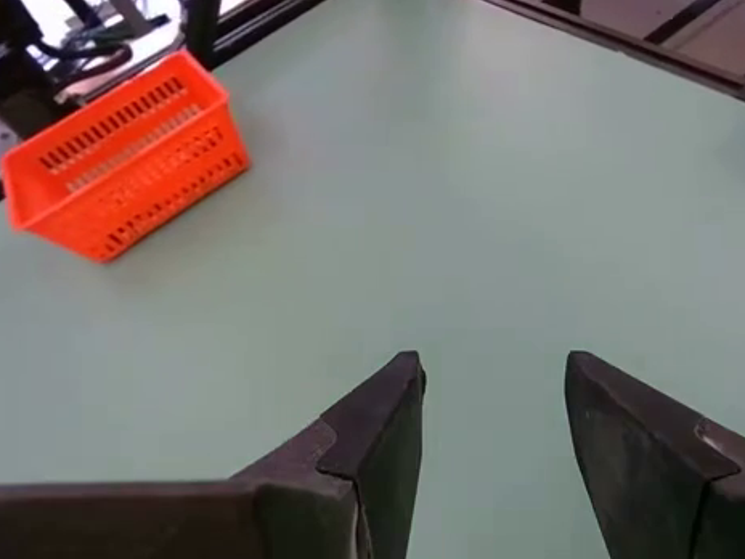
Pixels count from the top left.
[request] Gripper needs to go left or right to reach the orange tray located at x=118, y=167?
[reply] left
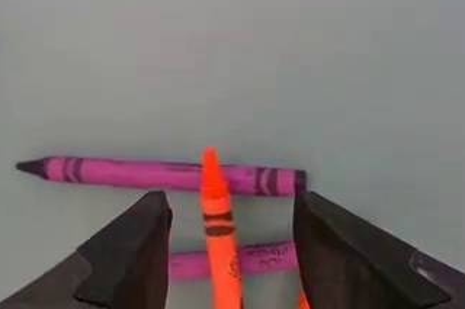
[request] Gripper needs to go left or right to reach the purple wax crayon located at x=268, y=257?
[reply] right
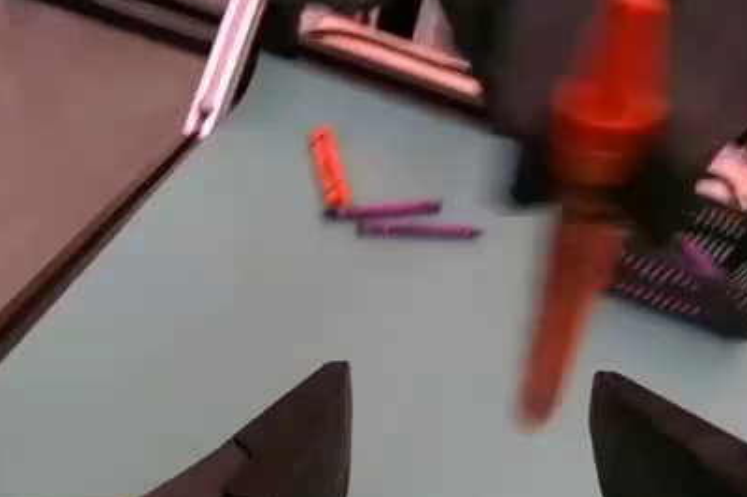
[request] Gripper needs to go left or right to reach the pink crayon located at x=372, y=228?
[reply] left
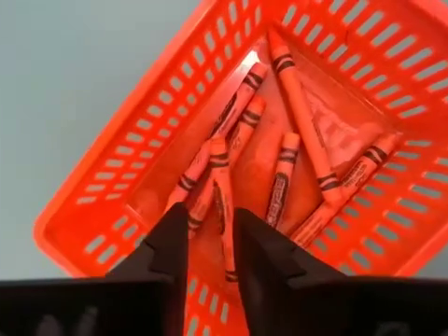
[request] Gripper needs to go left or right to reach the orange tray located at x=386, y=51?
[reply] right
